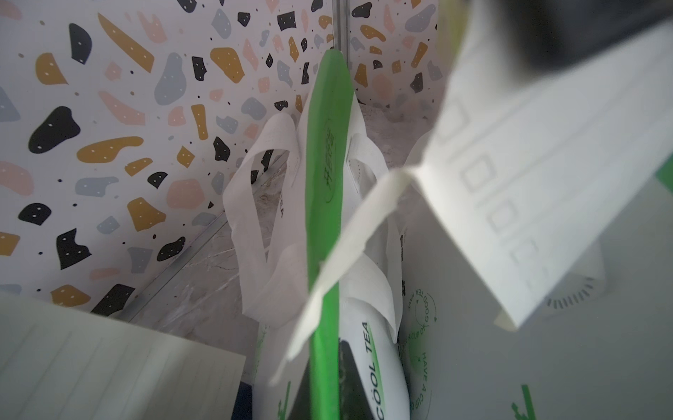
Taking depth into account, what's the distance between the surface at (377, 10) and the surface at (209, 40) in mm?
Approx. 388 mm.

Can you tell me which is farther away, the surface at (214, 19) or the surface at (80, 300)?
The surface at (214, 19).

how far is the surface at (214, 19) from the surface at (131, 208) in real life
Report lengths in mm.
Approx. 269 mm.

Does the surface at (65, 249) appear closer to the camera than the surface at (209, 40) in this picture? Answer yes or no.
Yes.

